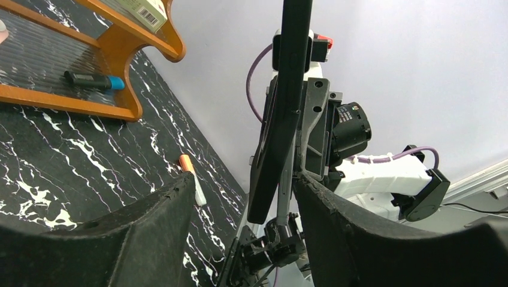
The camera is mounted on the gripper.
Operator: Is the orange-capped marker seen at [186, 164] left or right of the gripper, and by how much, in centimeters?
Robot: Left by 13.5 centimeters.
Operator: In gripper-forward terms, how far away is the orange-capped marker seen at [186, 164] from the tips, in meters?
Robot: Roughly 0.247 meters.
